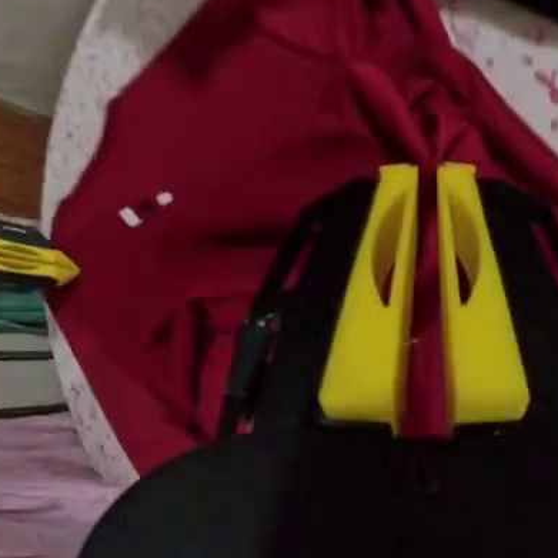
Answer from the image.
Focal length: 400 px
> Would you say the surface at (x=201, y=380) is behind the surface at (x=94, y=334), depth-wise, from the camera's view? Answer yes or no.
No.
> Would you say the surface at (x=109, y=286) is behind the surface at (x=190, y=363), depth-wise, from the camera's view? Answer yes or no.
Yes.
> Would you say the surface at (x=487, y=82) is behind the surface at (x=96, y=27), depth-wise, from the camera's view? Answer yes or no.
No.
